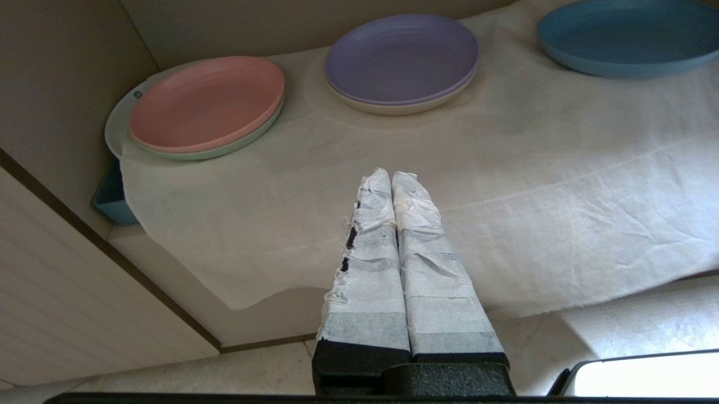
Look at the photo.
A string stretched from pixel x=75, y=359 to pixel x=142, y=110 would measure 55.0 centimeters.
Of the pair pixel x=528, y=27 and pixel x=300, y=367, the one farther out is pixel x=300, y=367.
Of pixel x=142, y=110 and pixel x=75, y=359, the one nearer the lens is pixel x=142, y=110.
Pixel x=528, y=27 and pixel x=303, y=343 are 70.0 centimeters apart.
